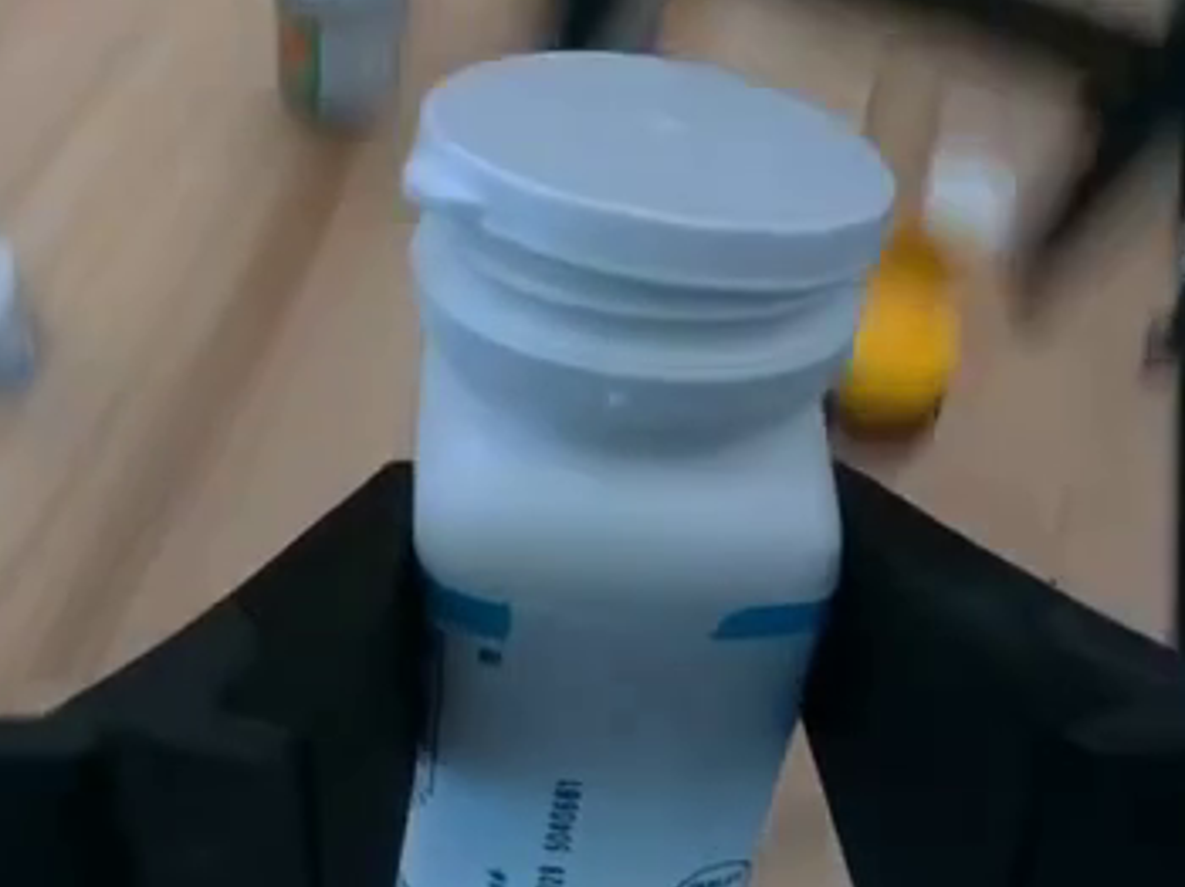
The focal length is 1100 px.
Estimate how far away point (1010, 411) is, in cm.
56.6
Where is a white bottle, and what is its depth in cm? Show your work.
Position in the image: (624, 489)
Edges: (415, 487), (835, 495)
Apparent span = sqrt((835 - 415)**2 + (495 - 487)**2) = 420 px
Actual span ~ 3.5 cm
Depth = focal length * actual span / apparent span = 1100 * 3.5 / 420 = 9.2 cm
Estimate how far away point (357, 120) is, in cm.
58.6
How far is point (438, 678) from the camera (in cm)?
9.4
